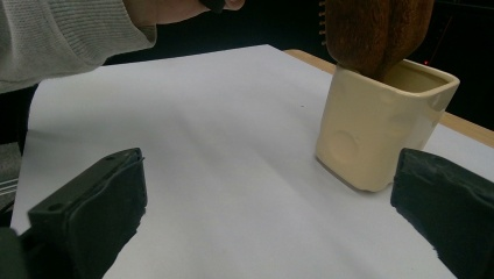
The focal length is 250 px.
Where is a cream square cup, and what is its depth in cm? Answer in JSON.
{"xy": [381, 115], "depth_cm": 19.7}
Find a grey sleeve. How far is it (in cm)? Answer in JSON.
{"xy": [62, 35], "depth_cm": 19.5}
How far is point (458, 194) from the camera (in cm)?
6.5
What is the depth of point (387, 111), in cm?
19.2
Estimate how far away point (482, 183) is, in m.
0.06
